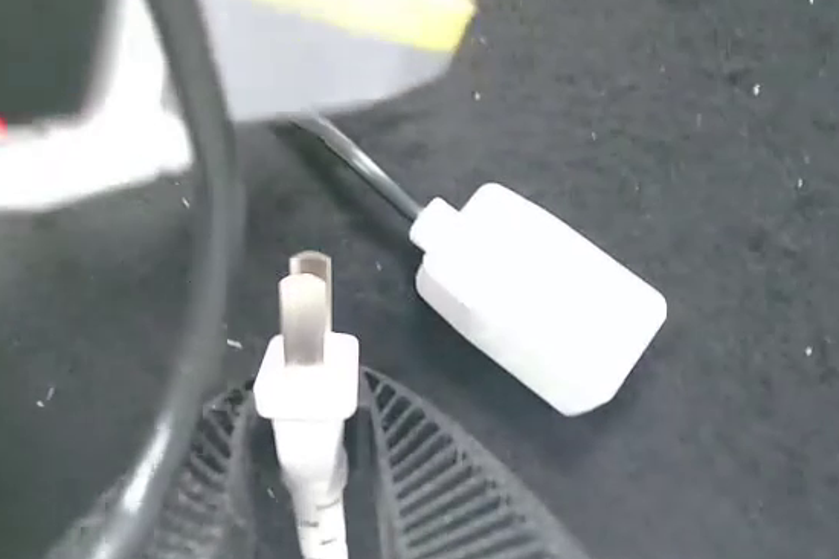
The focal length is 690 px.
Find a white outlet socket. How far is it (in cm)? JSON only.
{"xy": [542, 300], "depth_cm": 14.4}
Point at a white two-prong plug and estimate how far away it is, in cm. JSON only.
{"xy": [301, 384], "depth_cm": 10.8}
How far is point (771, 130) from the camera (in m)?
0.18
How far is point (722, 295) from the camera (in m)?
0.17
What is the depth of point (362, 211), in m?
0.17
